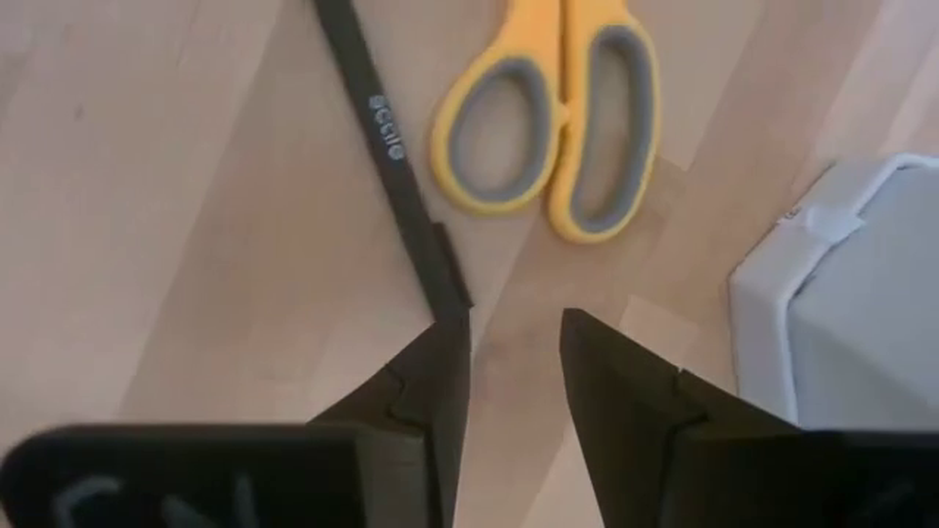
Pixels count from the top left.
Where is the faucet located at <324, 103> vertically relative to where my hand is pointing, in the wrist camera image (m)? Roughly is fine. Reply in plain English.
I can't find the faucet in this picture.
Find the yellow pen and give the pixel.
I'd need a view that shows the yellow pen, and this one doesn't.
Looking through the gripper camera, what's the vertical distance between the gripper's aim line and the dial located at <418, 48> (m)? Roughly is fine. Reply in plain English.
I can't answer that: there isn't a dial in the photo.
